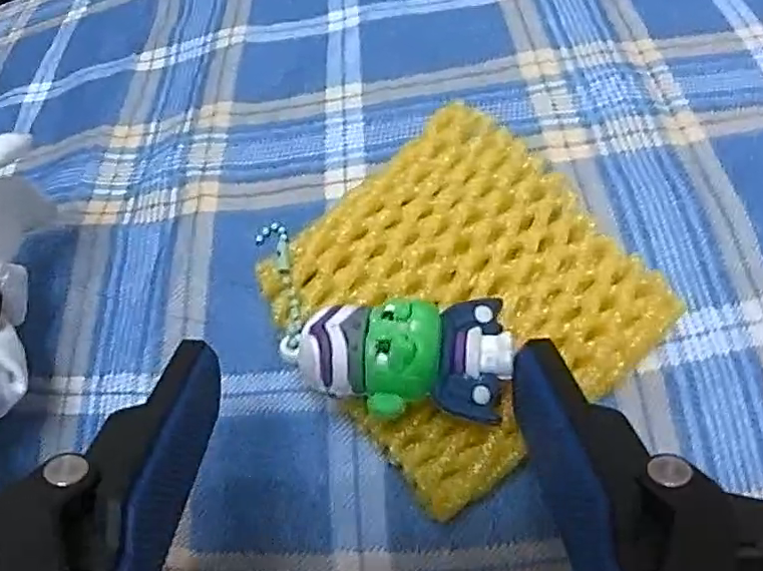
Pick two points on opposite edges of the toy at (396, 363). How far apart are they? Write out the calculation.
Real size ≈ 2.4 cm
Opposite edges: (393, 417), (401, 299)
Apparent size = √((401 − 393)² + (417 − 299)²) = 118 px
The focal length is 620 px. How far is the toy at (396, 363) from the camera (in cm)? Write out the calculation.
Depth = focal length × real size / apparent size = 620 × 2.4 / 118 = 12.6 cm
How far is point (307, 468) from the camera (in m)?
0.132
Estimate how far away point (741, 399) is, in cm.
11.7
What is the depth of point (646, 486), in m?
0.071
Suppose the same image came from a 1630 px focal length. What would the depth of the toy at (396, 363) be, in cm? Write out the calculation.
Depth = focal length × real size / apparent size = 1630 × 2.4 / 118 = 33.2 cm
